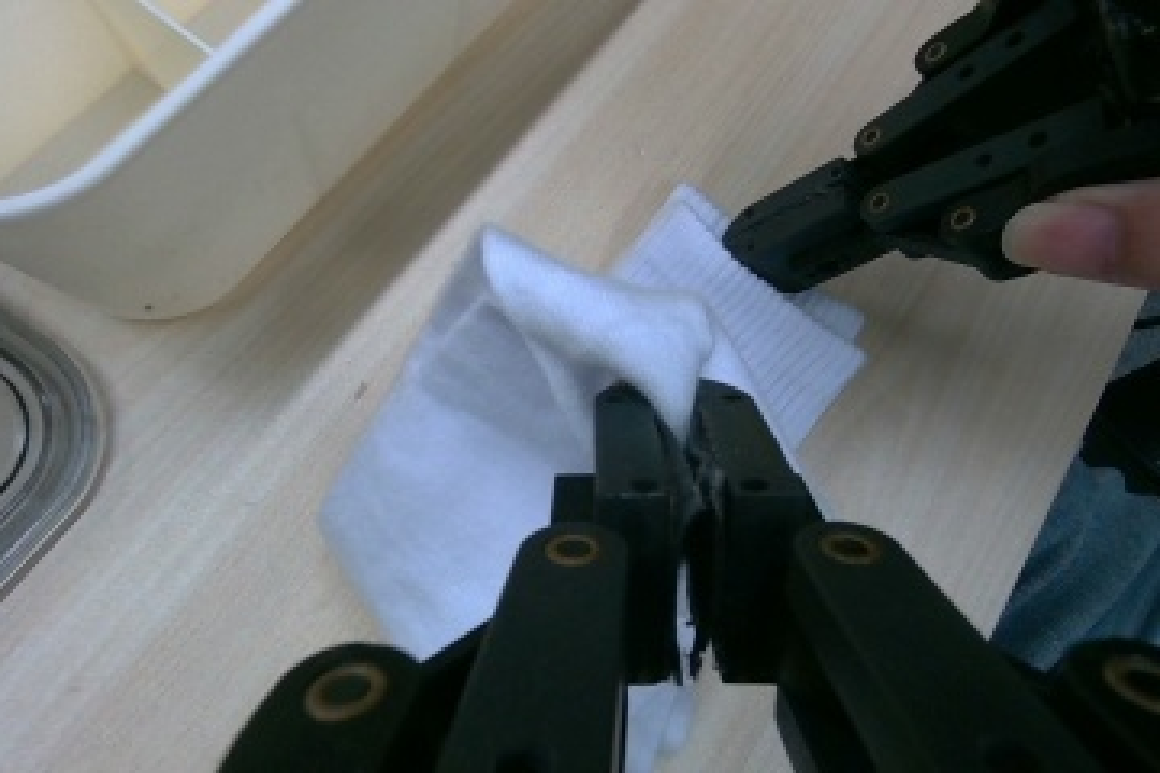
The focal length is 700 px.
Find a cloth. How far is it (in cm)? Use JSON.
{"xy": [542, 330], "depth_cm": 12.0}
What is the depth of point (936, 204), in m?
0.15
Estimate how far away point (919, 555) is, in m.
0.21
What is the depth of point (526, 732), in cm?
4.9
